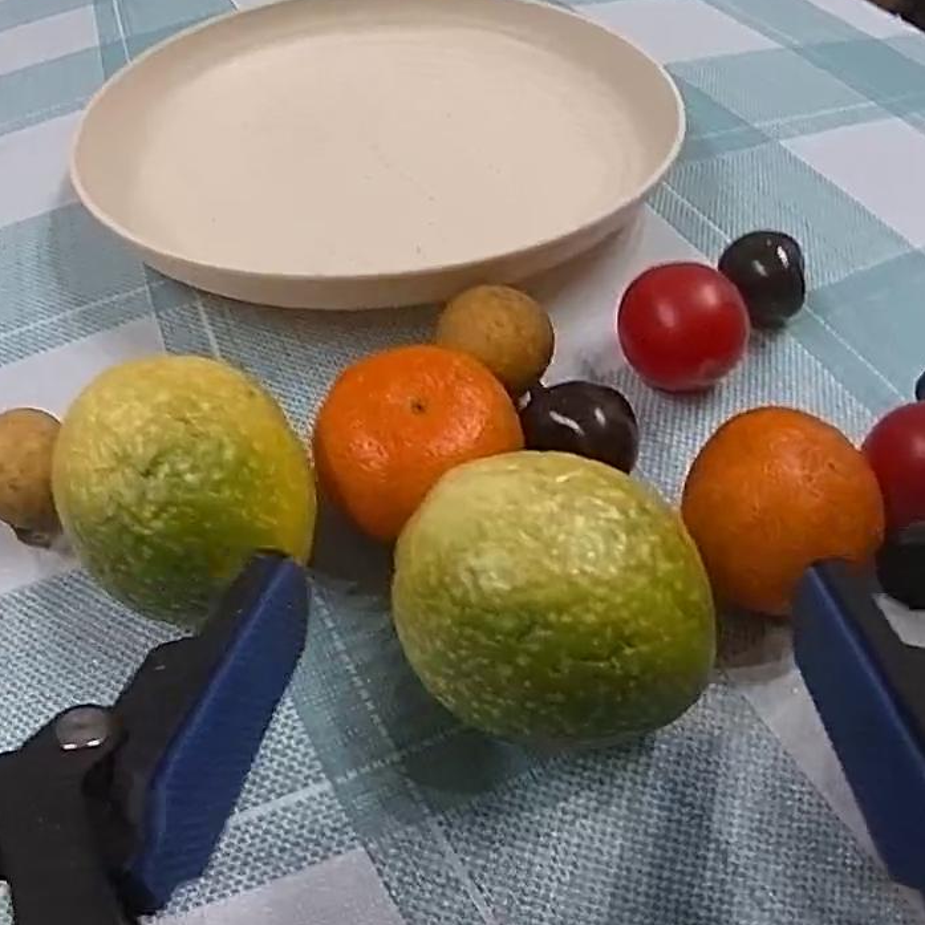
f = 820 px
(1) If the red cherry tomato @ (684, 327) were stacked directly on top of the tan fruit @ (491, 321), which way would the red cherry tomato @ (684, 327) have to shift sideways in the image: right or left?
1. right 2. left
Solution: 2
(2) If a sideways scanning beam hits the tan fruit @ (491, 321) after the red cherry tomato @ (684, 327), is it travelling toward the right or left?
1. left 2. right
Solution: 1
